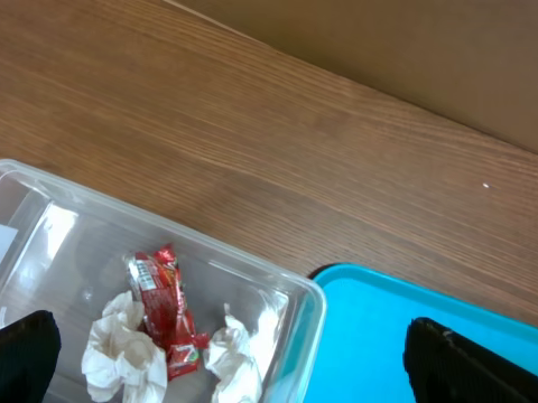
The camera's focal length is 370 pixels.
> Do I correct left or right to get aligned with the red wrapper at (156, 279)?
Confirmed: left.
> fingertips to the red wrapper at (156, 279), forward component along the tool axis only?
21.9 cm forward.
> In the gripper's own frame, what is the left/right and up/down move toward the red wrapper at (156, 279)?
Shift 7.6 cm left and 15.4 cm down.
